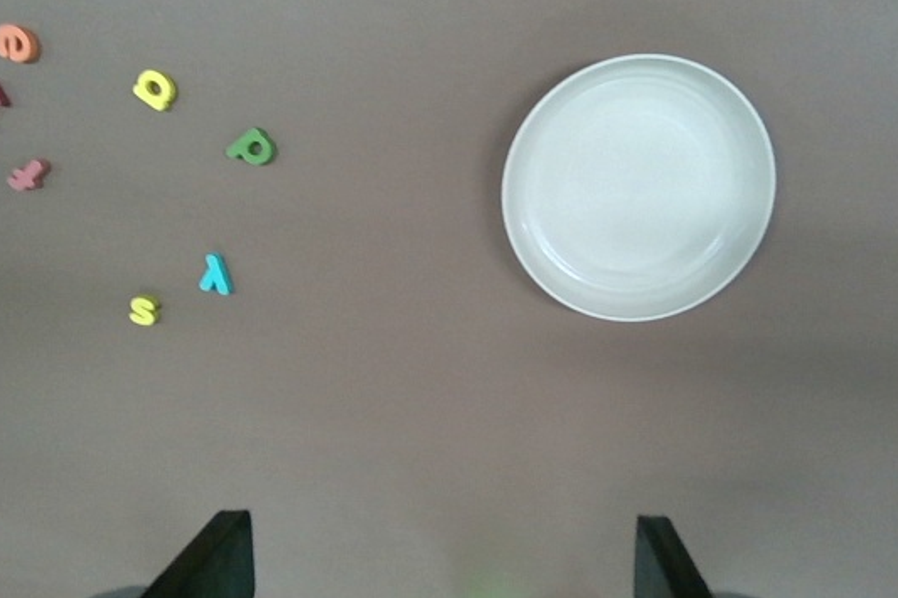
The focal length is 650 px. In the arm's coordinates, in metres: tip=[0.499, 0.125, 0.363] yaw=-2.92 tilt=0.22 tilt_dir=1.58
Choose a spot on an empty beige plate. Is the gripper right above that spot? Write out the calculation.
Empty beige plate: at (637, 186)
Going straight down, the gripper lands at: (495, 216)
Error right in the image ≈ 0.108 m
Error up in the image ≈ 0.024 m
Image right, in the arm's axes = (cos(yaw), sin(yaw)) = (cos(-2.92), sin(-2.92)) = (-0.976, -0.220)
Image up, in the arm's axes = (-sin(yaw), cos(yaw)) = (0.220, -0.976)
Move = error right × image right + error up × image up = 0.108 × (-0.976, -0.220) + 0.024 × (0.220, -0.976) = (-0.100, -0.047) m
New position = tip + move = (0.499, 0.125) + (-0.100, -0.047) = (0.399, 0.078) m
Length of the move = √((-0.100)² + (-0.047)²) = 0.110 m
Lined up (within 0.02 m)? 0.110 ≥ 0.02, so no
